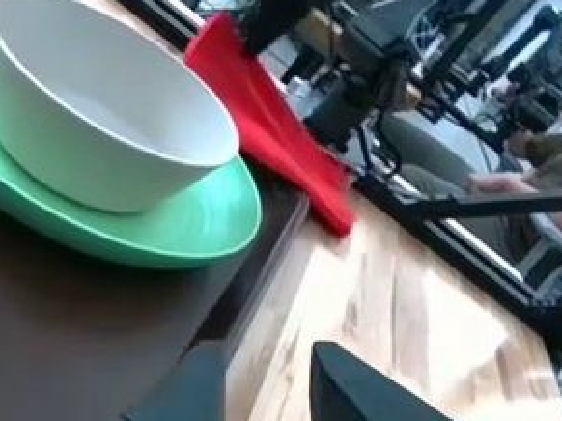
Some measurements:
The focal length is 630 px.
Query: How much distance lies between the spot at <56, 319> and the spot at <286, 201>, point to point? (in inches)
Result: 12.1 in.
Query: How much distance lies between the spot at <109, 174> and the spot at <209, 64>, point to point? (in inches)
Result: 10.7 in.
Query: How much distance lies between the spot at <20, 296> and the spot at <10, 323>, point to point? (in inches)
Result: 0.8 in.
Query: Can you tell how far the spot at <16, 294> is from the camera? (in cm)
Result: 29.7 cm.
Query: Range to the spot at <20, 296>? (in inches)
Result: 11.7 in.
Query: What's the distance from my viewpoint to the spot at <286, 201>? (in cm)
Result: 58.0 cm.
